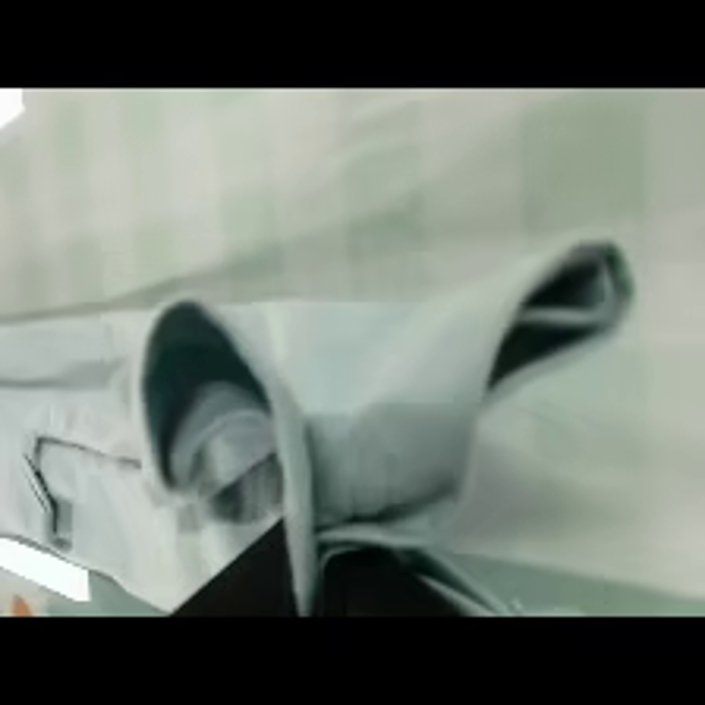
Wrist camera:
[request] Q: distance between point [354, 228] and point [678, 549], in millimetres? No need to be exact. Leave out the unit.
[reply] 161
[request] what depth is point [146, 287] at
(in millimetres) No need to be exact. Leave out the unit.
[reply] 400
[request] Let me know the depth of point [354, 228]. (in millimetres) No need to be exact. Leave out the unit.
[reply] 287
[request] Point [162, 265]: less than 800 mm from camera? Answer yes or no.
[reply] Yes.
